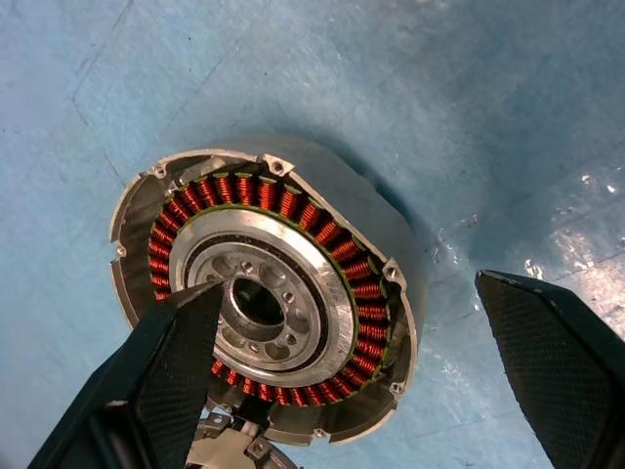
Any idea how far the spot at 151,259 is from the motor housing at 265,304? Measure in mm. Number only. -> 41
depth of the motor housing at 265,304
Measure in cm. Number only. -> 12.0
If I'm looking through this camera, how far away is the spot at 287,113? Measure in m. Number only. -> 0.113
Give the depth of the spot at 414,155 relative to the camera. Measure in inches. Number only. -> 4.1
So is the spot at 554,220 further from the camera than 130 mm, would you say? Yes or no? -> No
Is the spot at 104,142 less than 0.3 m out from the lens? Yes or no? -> Yes
